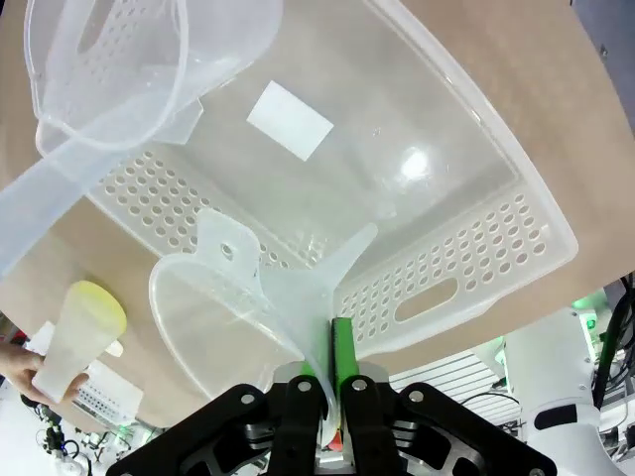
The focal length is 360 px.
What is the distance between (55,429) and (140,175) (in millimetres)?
2024

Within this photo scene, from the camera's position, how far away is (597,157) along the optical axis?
188 millimetres

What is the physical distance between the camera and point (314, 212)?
27.5 centimetres

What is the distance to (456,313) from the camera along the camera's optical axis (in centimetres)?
20.5

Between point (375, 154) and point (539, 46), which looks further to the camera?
point (375, 154)

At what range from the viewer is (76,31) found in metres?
0.15

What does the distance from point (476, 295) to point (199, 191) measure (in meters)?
0.22

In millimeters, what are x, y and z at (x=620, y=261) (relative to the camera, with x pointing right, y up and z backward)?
(259, -16, -230)

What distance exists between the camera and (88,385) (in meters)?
0.73

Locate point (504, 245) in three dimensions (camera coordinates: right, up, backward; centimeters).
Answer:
(11.3, -0.1, -20.0)

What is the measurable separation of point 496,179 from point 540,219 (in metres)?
0.05

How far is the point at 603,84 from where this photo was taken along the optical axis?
0.515ft

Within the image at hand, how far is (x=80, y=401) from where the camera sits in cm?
70.3

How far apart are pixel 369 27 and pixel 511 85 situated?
0.09 m

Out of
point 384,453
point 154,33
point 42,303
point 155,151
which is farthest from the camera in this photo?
point 42,303

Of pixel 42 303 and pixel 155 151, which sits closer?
pixel 155 151

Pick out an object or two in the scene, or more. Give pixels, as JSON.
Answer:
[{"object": "clear plastic funnel", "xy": [239, 308]}]

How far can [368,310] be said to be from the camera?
274 millimetres
